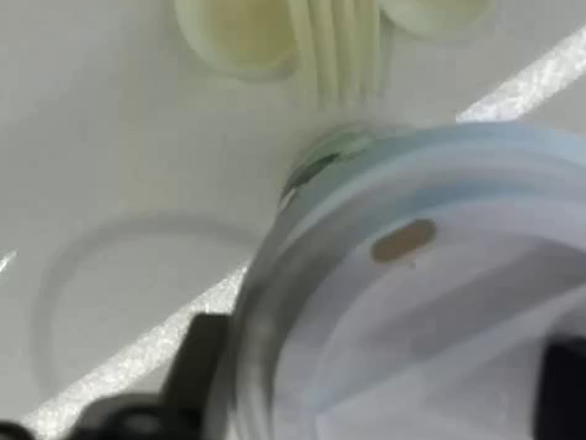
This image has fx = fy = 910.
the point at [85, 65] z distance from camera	26 centimetres.
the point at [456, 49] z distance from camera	27 centimetres.
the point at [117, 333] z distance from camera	28 centimetres.
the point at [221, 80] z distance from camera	26 centimetres.
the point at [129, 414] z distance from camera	12 centimetres.
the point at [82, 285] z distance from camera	28 centimetres.
